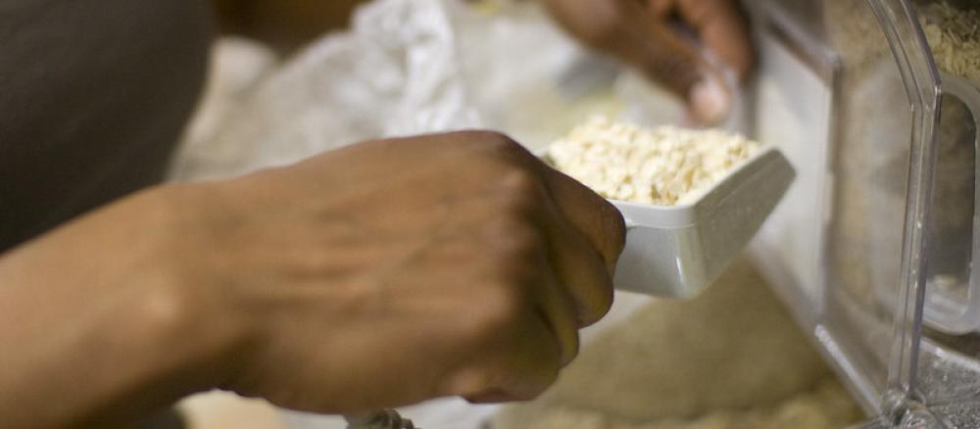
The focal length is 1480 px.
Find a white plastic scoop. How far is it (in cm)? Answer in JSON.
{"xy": [700, 229], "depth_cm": 50.5}
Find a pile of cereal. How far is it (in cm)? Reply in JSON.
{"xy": [648, 160], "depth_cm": 52.9}
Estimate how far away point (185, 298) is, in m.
0.41
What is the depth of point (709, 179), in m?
0.52
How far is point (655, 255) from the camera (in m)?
0.51
